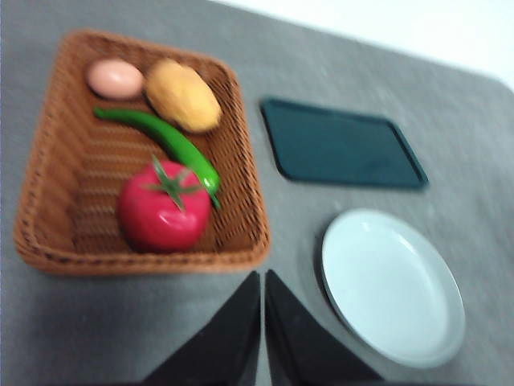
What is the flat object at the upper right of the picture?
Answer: It is a dark rectangular tray with nothing on it.
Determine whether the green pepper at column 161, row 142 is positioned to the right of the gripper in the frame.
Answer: no
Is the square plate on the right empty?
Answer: Yes, but the plate is round.
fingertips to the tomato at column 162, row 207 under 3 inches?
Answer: no
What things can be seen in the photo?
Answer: Basket, tomato, green pepper, potato-like item, pinkish egg-shaped item, dark tray, pale plate, black gripper
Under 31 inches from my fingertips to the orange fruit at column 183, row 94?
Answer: yes
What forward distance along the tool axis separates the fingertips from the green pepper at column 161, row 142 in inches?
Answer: 11.2 inches
